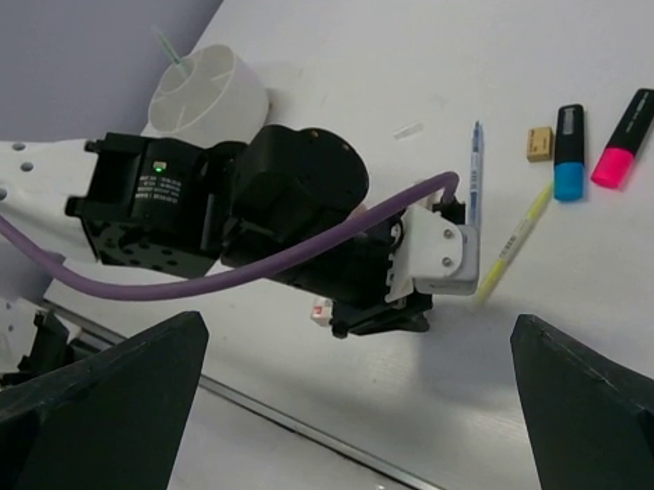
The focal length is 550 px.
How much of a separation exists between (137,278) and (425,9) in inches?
20.84

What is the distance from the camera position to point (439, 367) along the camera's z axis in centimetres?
47.7

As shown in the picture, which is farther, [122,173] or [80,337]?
[80,337]

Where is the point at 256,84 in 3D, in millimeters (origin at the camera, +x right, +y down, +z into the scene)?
(-93, -215, 750)

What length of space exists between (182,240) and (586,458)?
28.1 centimetres

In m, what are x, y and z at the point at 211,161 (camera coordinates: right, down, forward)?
(-0.073, -0.053, 0.359)

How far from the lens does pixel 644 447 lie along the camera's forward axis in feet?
0.23

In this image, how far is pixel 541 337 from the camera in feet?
0.39

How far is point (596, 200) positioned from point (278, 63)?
53.5cm

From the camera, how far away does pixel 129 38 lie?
3.190 ft

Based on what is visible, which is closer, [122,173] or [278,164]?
[278,164]

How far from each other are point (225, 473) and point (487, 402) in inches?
10.59

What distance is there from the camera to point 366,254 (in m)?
0.39

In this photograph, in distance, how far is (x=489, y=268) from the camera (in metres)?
0.49

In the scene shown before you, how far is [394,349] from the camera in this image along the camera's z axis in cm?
50.9

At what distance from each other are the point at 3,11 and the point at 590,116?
2.661 feet

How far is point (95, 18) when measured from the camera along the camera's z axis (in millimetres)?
926

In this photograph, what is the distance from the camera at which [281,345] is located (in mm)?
583

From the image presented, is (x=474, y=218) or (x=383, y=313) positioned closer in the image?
(x=383, y=313)

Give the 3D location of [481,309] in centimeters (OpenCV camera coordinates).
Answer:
(13.8, 5.8, 48.1)

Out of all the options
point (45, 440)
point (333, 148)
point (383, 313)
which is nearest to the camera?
point (45, 440)

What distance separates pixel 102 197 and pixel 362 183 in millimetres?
153

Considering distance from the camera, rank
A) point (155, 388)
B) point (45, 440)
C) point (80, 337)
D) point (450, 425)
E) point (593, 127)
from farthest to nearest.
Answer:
point (80, 337) → point (593, 127) → point (450, 425) → point (155, 388) → point (45, 440)
